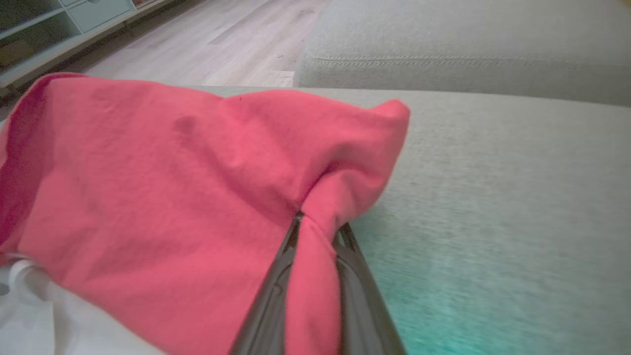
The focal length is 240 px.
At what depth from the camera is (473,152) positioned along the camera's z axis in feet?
0.488

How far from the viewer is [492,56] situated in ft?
1.005

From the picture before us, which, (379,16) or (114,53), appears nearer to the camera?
(379,16)

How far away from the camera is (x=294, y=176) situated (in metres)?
0.094

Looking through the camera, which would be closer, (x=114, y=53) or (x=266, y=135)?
(x=266, y=135)

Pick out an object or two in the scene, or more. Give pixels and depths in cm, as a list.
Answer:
- cloth (148, 172): 10.4 cm

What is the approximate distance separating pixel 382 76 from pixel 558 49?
0.221 m

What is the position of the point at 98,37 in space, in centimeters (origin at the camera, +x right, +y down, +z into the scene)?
(-168.5, -124.1, 178.3)

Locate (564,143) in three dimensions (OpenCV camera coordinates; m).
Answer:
(0.160, -0.034, 0.149)

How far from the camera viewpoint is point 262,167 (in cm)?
9.7

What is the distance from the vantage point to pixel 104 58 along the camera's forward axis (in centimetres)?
157.8

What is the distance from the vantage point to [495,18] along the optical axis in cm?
32.5

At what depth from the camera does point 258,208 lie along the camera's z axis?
0.101 metres

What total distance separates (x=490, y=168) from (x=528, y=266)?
61 mm

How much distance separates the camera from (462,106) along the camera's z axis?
0.192 meters

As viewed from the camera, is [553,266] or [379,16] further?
[379,16]

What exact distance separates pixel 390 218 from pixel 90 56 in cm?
245.2

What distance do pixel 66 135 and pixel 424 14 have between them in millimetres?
449
